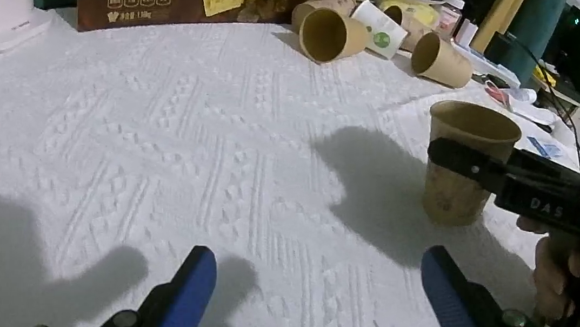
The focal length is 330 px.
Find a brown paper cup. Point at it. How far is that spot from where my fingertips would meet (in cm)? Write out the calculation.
Where the fingertips would meet: at (317, 247), depth ≈ 13.1 cm
Brown paper cup: at (331, 36), depth ≈ 41.3 cm
Forward = object depth - fingertip depth = 41.3 - 13.1 = 28.2 cm
Right of the fingertips ≈ 1.8 cm
Down from the fingertips ≈ -19.6 cm
Total distance = √(forward² + right² + down²) = √(28.2² + 1.8² + (-19.6)²) = 34.4 cm
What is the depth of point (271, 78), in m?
0.34
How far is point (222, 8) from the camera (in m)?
0.40
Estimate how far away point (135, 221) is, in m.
0.17
